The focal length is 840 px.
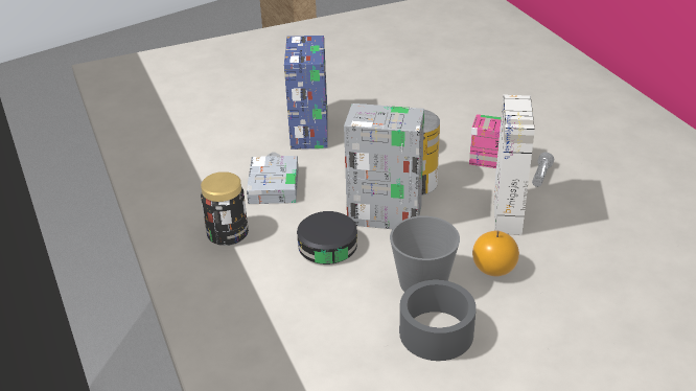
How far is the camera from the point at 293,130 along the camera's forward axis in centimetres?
138.6

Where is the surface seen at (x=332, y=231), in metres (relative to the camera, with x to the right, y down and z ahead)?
(-0.021, 0.050, 1.173)

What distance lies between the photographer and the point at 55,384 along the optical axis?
1.117m

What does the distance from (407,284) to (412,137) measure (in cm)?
19.8

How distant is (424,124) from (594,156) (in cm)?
32.8

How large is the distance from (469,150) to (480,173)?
0.069 meters

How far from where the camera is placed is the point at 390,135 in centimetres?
113.3

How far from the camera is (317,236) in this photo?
116.4 centimetres

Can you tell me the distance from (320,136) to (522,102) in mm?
374

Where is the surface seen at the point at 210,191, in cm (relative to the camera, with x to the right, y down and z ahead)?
(-18.9, -0.5, 115.4)

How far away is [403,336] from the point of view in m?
1.033

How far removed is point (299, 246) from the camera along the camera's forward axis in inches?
46.41

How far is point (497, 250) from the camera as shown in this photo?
110.4 centimetres

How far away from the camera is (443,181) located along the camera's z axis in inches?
52.11

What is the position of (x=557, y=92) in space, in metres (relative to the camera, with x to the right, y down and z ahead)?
(0.391, -0.192, 1.544)

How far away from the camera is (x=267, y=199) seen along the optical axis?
1282mm

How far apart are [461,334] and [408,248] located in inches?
6.77

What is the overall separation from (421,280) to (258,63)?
746 mm
